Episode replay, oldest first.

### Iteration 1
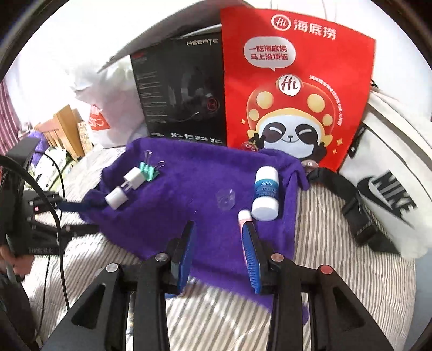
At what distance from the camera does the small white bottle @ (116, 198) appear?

23.6cm


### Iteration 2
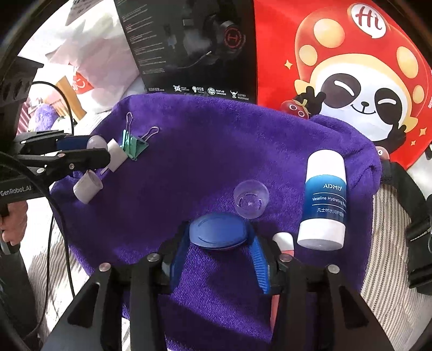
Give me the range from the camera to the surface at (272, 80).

14.0cm

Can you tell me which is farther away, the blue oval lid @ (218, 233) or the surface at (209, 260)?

the surface at (209, 260)

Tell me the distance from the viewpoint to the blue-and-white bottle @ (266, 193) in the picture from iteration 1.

21.3cm

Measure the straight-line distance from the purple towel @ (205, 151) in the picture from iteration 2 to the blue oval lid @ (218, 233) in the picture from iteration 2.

9.8cm


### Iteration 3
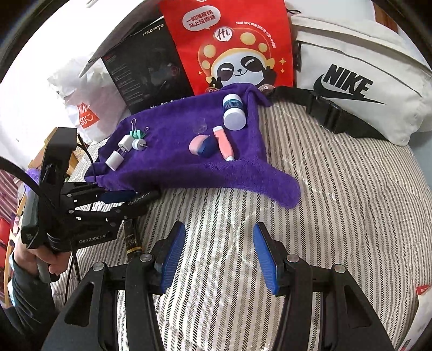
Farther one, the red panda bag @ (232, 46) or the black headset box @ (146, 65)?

the black headset box

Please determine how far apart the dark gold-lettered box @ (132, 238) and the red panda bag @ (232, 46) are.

36.0cm

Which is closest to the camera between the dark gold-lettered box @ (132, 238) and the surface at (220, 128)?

the dark gold-lettered box @ (132, 238)

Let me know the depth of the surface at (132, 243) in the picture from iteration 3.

17.8cm

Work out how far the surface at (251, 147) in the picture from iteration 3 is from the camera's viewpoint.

18.4cm

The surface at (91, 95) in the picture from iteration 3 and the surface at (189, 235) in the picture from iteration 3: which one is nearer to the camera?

the surface at (189, 235) in the picture from iteration 3

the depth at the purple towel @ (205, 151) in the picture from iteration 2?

16.9cm

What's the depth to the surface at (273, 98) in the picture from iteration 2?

15.6cm

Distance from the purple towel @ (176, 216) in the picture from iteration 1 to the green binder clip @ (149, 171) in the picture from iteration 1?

10.6cm

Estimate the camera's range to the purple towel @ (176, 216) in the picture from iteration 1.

23.6cm

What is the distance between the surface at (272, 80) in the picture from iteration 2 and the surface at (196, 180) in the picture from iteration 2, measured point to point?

12.8cm

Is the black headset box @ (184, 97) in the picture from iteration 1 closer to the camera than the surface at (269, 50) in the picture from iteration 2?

no

